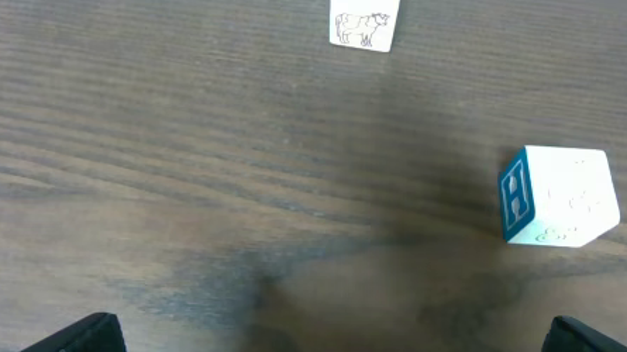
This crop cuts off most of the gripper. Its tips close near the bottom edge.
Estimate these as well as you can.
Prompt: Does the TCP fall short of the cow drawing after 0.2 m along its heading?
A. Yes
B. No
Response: B

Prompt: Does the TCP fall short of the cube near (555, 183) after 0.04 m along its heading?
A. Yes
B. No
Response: A

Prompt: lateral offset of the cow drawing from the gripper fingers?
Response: 0.011 m to the right

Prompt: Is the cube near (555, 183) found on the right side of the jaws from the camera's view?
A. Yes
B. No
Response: A

